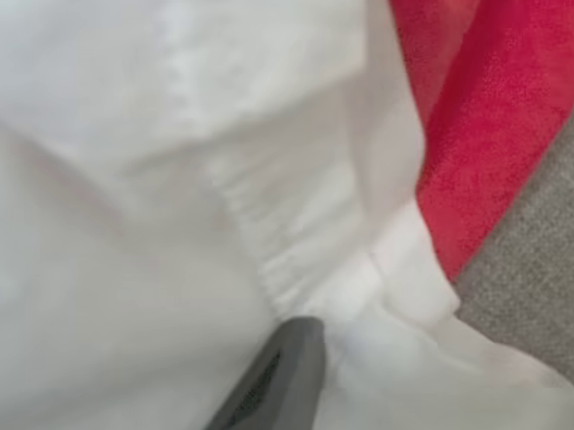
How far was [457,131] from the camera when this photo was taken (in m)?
0.11

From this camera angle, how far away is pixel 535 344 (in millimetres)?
103

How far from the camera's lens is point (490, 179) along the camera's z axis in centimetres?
10.8

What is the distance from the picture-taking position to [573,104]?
0.363ft

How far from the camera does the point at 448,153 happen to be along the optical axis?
108 millimetres
